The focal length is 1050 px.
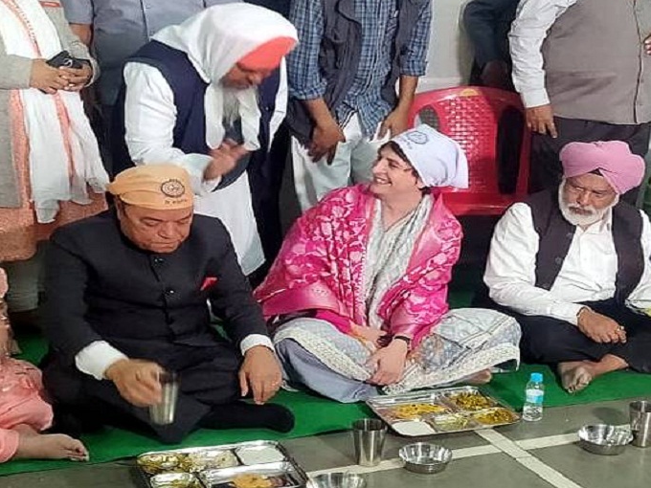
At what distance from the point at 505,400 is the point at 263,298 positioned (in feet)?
2.92

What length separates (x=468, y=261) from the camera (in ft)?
15.8

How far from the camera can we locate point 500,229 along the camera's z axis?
151 inches

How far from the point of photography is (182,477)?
270 centimetres

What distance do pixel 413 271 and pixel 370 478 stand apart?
2.93 ft

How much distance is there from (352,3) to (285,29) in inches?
23.8

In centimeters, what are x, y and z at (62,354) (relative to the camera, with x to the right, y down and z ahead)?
(-74, 31, 299)

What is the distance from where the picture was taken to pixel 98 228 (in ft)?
10.0

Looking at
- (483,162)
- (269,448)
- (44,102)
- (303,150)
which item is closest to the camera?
(269,448)

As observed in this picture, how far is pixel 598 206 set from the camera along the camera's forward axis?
12.3 feet

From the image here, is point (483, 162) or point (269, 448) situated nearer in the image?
point (269, 448)

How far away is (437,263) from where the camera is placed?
357cm

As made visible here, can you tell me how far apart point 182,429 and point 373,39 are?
175 centimetres

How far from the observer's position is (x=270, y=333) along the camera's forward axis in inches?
140

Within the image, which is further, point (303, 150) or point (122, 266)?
point (303, 150)

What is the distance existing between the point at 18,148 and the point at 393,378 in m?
1.43

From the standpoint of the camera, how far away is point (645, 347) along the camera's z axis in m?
3.79

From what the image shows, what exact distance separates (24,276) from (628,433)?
2.14 metres

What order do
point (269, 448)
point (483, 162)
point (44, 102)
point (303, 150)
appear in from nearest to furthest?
1. point (269, 448)
2. point (44, 102)
3. point (303, 150)
4. point (483, 162)

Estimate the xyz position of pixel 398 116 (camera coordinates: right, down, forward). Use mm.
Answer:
(293, -511, 4194)

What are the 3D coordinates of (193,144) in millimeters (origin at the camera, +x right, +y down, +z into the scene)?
(-440, -331, 3527)

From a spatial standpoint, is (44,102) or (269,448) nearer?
(269,448)

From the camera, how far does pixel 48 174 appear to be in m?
3.50
